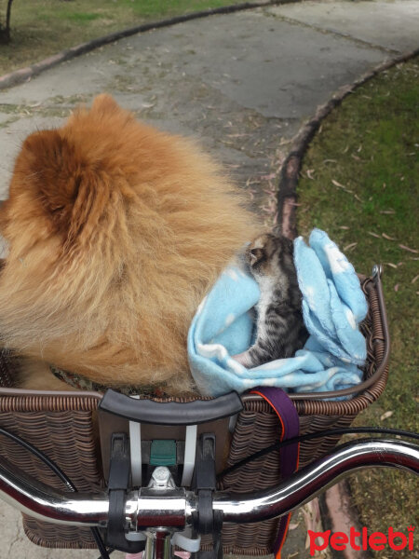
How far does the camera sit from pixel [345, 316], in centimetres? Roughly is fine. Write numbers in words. Eighty centimetres
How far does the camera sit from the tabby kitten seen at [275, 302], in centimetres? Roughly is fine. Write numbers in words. Eighty-six centimetres
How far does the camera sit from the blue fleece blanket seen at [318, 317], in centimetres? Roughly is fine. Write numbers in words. Eighty centimetres
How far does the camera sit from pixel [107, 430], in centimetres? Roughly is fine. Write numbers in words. Seventy-two centimetres
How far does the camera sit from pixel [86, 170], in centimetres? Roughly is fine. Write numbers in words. Seventy-eight centimetres
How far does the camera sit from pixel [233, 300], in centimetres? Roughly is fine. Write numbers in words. Eighty centimetres
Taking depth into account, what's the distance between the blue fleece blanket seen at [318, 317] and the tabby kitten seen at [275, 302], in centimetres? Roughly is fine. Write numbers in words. Seven centimetres
